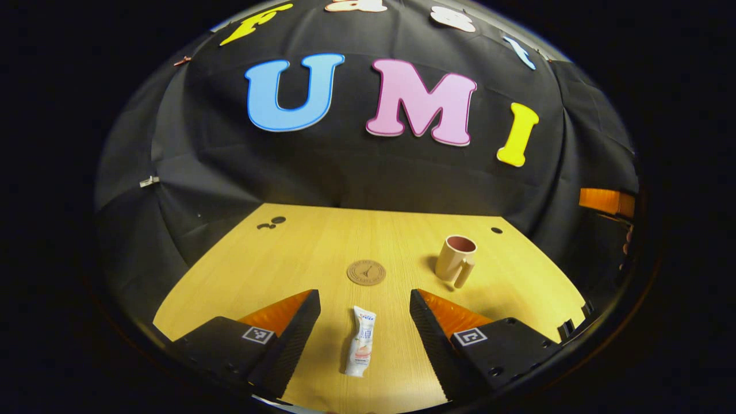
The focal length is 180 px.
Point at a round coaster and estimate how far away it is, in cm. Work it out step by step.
Location: (366, 272)
Edge pixels: (347, 272), (386, 272)
Size in pixels = 386 - 347 = 39 px
Physical size: about 9.0 cm
Distance = focal length * physical size / size in pixels = 180 * 9.0 / 39 = 41.5 cm
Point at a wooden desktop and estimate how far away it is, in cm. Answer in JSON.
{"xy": [299, 253], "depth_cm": 43.7}
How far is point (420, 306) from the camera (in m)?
0.115
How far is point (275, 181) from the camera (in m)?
0.596
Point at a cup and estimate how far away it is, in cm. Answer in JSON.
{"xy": [456, 260], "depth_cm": 35.5}
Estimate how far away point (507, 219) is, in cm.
72.7
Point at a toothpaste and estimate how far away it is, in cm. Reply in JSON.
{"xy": [360, 341], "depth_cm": 21.6}
